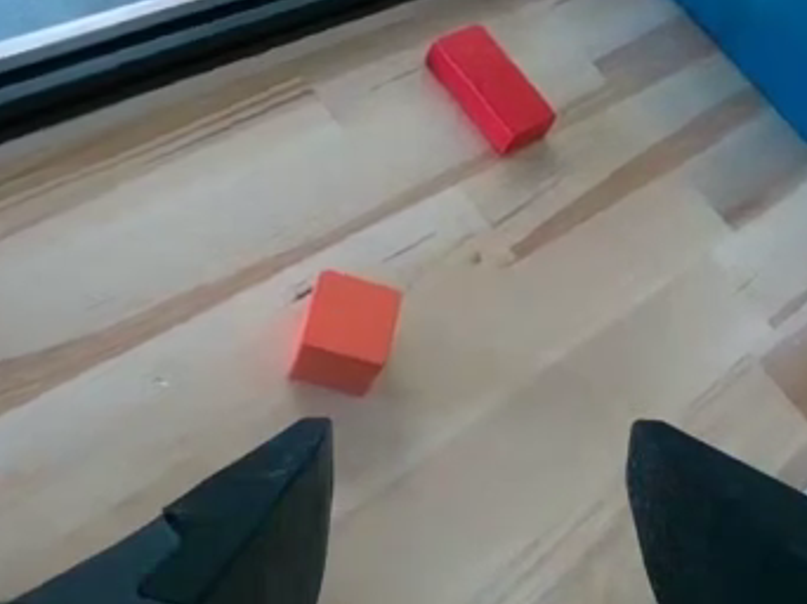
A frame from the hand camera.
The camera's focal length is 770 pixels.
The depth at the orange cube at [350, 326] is 26 cm.
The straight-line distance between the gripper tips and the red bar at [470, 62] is 28 cm.
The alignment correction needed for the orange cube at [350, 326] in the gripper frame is 4 cm to the left and 3 cm down.
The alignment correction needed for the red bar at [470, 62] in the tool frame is 1 cm to the right and 5 cm up.
